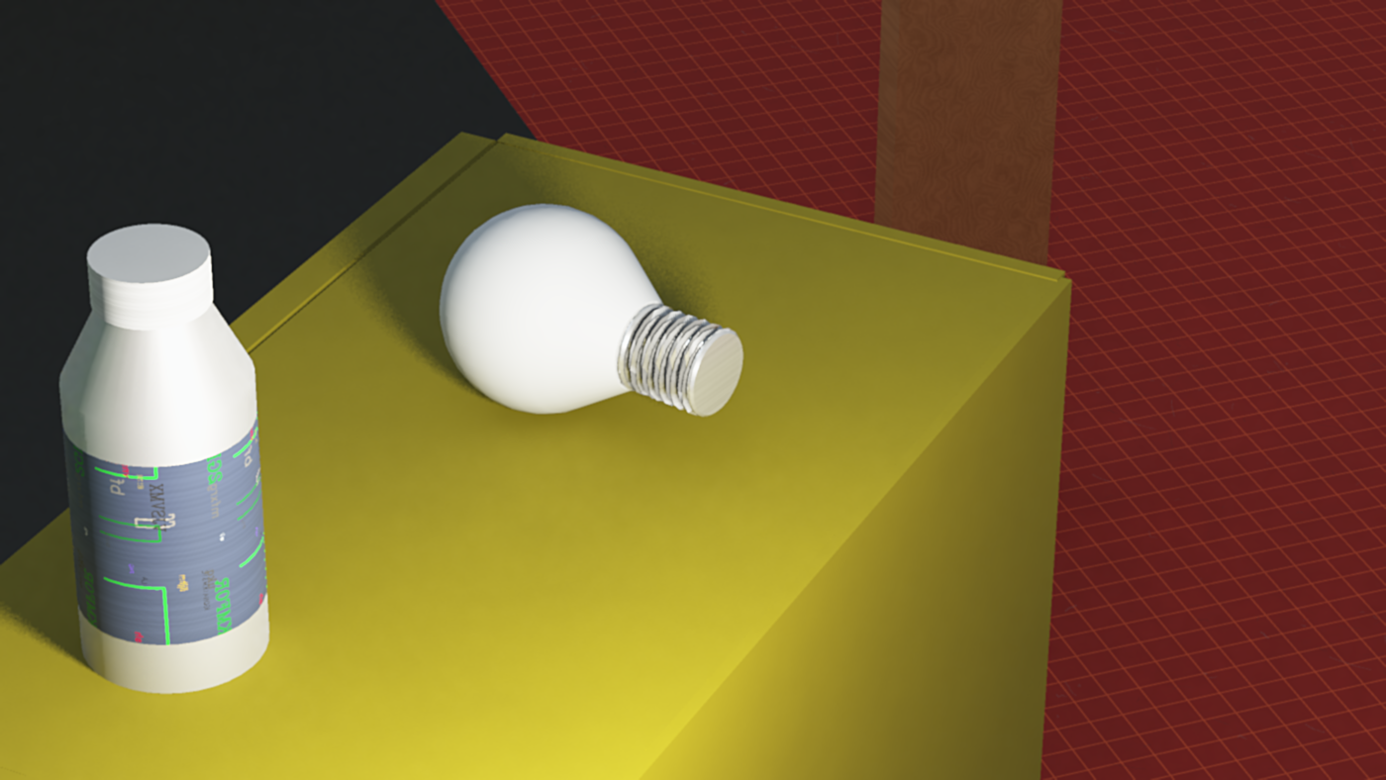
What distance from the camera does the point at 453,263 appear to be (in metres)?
1.153

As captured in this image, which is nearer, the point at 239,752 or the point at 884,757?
the point at 239,752

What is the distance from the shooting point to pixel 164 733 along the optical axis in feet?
3.404

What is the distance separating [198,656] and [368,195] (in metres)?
1.254

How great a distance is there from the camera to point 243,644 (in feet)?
3.466

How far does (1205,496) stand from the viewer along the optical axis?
3343 mm

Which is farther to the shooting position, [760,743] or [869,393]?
[869,393]

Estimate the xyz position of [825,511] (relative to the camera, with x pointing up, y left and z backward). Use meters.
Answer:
(-0.033, -0.036, -1.128)

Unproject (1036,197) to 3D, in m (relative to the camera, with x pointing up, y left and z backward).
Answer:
(0.150, -0.267, -3.197)

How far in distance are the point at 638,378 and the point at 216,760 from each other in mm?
178

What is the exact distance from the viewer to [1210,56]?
402.3 cm

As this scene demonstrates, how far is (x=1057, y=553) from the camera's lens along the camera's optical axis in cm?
326.9

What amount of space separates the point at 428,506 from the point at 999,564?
7.93 inches

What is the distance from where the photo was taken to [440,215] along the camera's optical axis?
4.167 ft

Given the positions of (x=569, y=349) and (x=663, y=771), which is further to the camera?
(x=569, y=349)

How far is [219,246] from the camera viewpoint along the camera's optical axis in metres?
2.238

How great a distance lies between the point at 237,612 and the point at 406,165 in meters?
1.283
